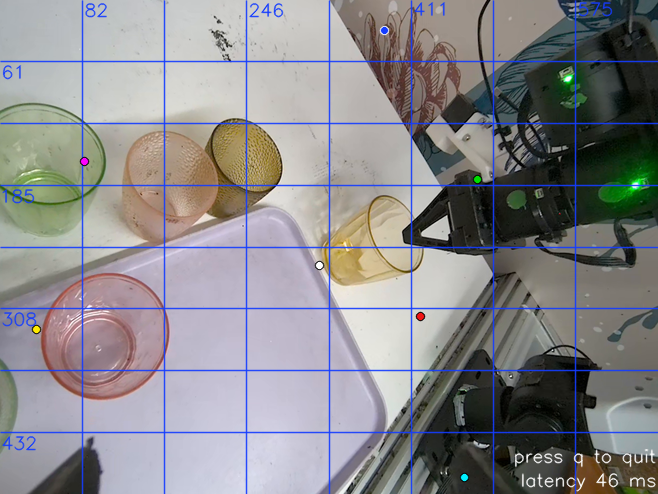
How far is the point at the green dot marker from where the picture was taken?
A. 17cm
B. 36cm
B
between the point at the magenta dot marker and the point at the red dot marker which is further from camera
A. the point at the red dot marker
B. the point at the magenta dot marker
A
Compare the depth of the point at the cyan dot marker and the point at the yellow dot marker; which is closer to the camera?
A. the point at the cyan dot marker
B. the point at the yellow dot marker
A
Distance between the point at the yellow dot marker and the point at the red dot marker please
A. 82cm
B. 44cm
B
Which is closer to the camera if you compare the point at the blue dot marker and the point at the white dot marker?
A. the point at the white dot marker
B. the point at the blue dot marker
A
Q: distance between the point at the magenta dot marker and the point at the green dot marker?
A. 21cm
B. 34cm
B
